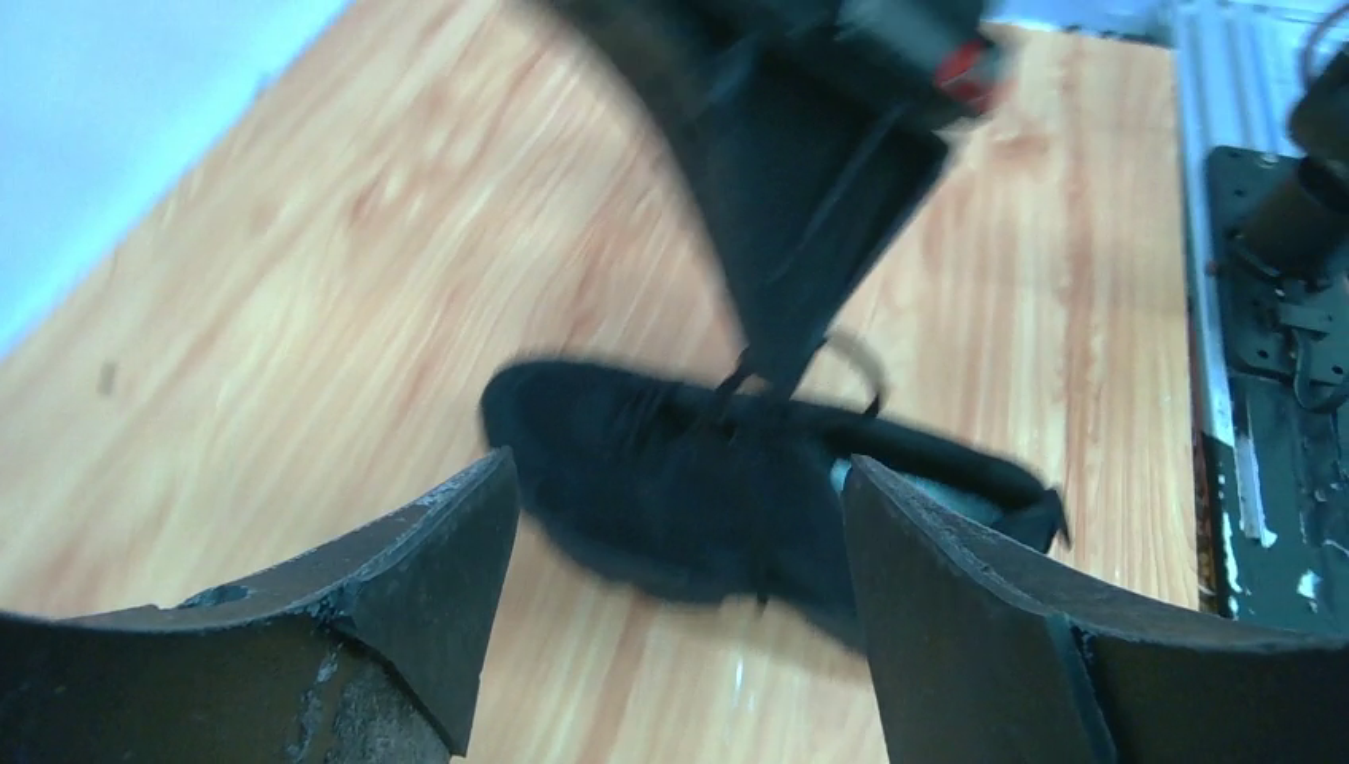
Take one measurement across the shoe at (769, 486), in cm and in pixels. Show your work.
True size ≈ 9.0 cm
Edges: (742, 594), (791, 400)
Size in the image = √((791 − 742)² + (594 − 400)²) = 200 px
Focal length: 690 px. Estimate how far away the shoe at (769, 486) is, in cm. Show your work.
Depth = focal length × true size ÷ size in the image = 690 × 9.0 ÷ 200 = 31.1 cm
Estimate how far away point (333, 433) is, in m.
0.398
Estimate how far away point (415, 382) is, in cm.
41.6
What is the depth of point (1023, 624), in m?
0.072
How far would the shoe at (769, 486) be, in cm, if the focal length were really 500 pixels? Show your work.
Depth = focal length × true size ÷ size in the image = 500 × 9.0 ÷ 200 = 22.5 cm
